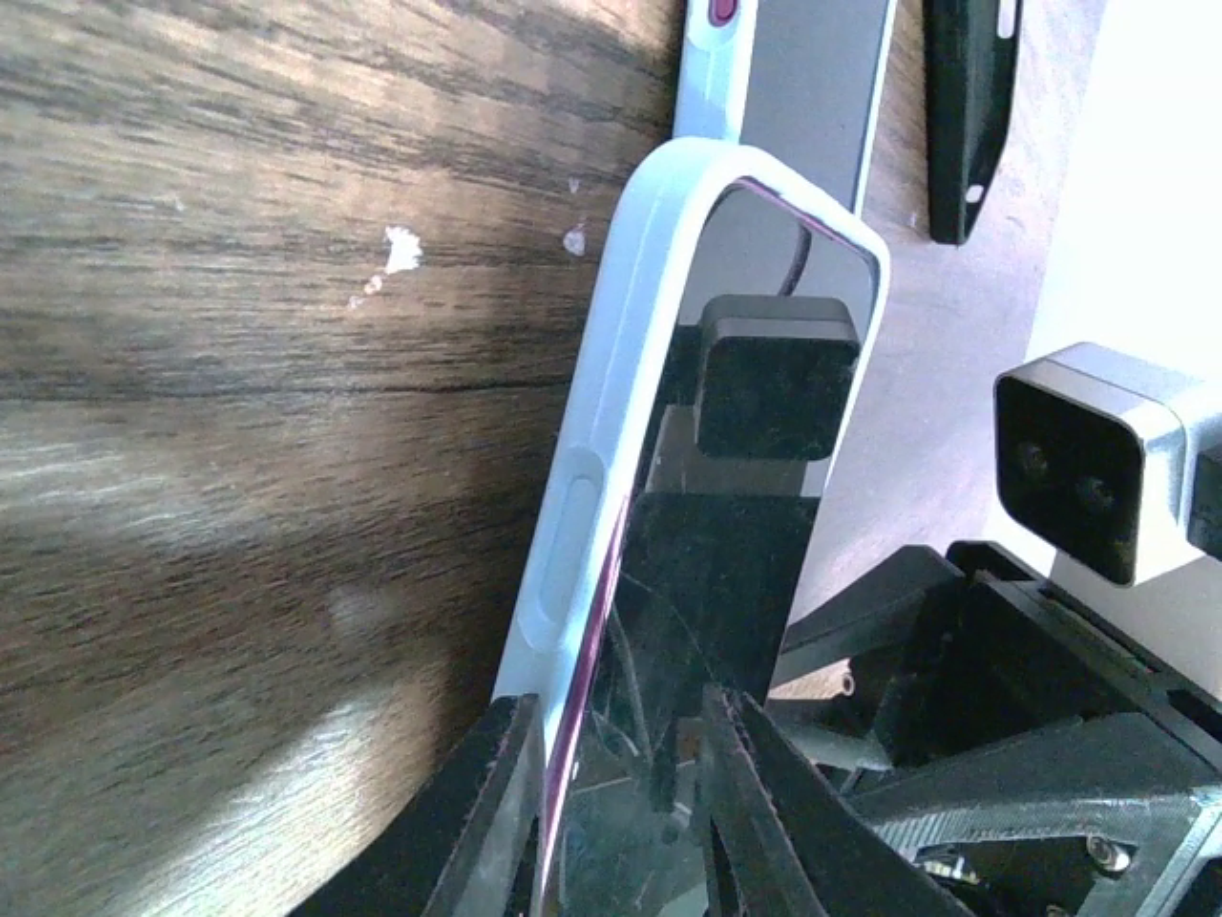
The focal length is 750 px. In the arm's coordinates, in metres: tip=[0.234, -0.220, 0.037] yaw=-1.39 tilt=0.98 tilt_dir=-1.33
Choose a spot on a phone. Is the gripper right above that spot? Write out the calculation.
Phone: pixel (707, 411)
Where the gripper would land: (581, 718)
Error right in the image ~ 0.023 m
Error up in the image ~ 0.036 m
Image right, in the arm's axes = (cos(yaw), sin(yaw)) = (cos(-1.39), sin(-1.39)) = (0.180, -0.984)
Image up, in the arm's axes = (-sin(yaw), cos(yaw)) = (0.984, 0.180)
Move = error right * image right + error up * image up = 0.023 * (0.180, -0.984) + 0.036 * (0.984, 0.180) = (0.040, -0.016) m
New position = tip + move = (0.234, -0.220) + (0.040, -0.016) = (0.274, -0.236) m
Length of the move = sqrt(0.040**2 + (-0.016)**2) = 0.043 m
Lined up (within 0.02 m)? 0.043 >= 0.02, so no
